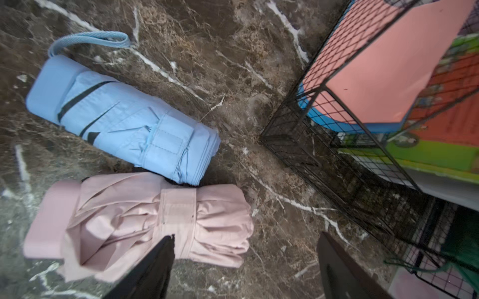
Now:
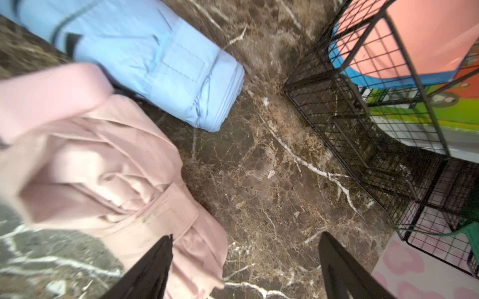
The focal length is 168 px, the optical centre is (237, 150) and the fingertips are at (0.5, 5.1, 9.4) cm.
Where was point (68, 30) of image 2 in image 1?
[89, 130]
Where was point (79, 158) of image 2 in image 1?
[93, 226]
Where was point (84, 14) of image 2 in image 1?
[100, 118]
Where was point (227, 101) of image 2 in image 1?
[203, 164]
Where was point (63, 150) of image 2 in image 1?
[83, 229]
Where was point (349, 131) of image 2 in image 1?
[330, 167]
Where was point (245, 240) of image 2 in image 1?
[234, 275]
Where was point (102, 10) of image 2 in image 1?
[111, 114]
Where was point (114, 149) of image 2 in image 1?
[107, 206]
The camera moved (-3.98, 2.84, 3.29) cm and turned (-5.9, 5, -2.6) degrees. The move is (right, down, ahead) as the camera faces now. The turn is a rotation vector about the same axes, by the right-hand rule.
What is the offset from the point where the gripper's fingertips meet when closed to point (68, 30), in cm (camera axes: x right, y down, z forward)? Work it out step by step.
In image 1: (89, 130)
Lens distortion: small, but non-square pixels can throw off triangulation
Depth by eye ≈ 9.4 cm
Right of the camera ≈ -9.6 cm
Down from the camera ≈ -6.3 cm
From the fingertips = (right, down, depth) − fingertips = (-9.6, -6.3, 9.4) − (0.5, 5.1, 9.4) = (-10.1, -11.4, 0.0) cm
Between the fingers? no
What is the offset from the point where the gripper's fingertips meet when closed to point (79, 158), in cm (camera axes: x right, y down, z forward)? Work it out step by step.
In image 1: (93, 226)
Lens distortion: small, but non-square pixels can throw off triangulation
Depth by eye ≈ 8.7 cm
Right of the camera = (x − centre x) × depth ÷ focal length = (79 − 237) × 8.7 ÷ 168 = -8.2 cm
Down from the camera = (y − centre y) × depth ÷ focal length = (158 − 150) × 8.7 ÷ 168 = 0.4 cm
From the fingertips = (right, down, depth) − fingertips = (-8.2, 0.4, 8.7) − (0.5, 5.1, 9.4) = (-8.7, -4.7, -0.7) cm
Between the fingers? no
